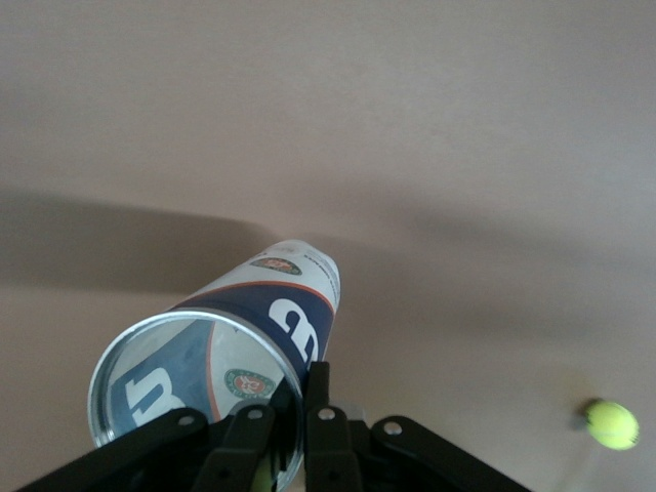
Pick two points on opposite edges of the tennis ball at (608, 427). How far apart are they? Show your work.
Physical span: about 6.7 cm
Edges: (597, 440), (626, 410)
Span in pixels = sqrt((626 - 597)^2 + (440 - 410)^2) = 42 px
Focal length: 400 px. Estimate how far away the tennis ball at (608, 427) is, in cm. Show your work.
Depth = focal length * physical span / span in pixels = 400 * 6.7 / 42 = 63.8 cm
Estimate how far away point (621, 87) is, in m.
0.447
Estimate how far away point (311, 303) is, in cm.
18.4
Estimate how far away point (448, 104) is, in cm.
39.0
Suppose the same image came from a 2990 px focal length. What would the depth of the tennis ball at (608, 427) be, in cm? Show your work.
Depth = focal length * physical span / span in pixels = 2990 * 6.7 / 42 = 477.0 cm
